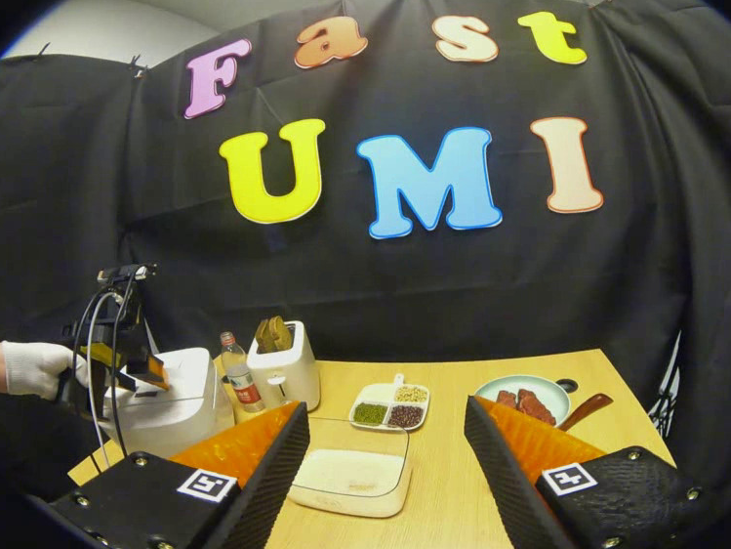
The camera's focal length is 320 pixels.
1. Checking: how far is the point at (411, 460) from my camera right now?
Close to 42.6 cm.
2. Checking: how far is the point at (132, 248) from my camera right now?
Close to 89.6 cm.
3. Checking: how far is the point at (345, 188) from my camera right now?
Close to 76.6 cm.
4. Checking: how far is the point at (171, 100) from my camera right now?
Close to 79.3 cm.
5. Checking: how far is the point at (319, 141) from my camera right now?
Close to 74.9 cm.
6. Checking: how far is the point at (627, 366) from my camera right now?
Close to 66.7 cm.
